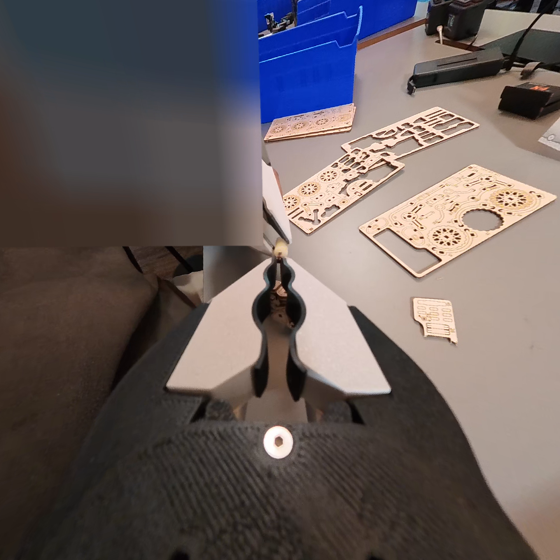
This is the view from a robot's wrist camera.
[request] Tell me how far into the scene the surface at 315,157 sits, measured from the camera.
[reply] 39.0cm.
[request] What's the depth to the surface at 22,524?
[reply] 12.4cm.
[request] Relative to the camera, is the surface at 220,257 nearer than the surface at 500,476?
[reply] No.
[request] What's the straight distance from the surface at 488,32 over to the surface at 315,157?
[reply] 51.4cm.
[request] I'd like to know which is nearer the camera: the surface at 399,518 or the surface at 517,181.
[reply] The surface at 399,518.
